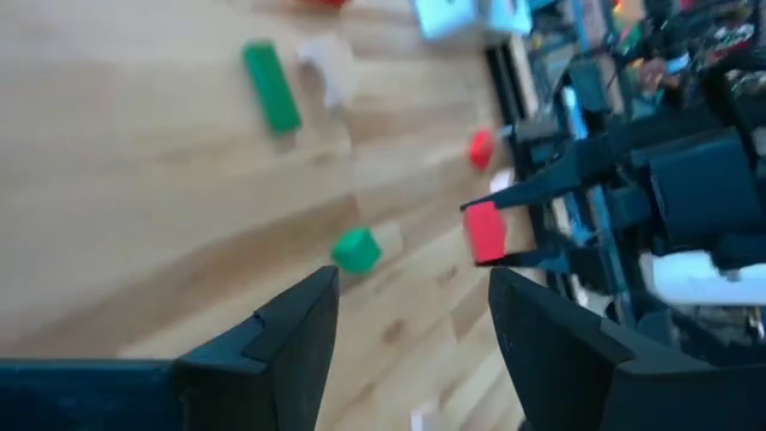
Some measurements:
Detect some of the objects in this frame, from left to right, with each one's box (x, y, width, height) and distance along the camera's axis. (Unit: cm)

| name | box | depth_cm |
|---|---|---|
| green rectangular block | [243, 42, 59, 93] | 32.8 |
| white plastic piece | [298, 32, 59, 77] | 35.7 |
| green cube | [332, 227, 50, 47] | 34.8 |

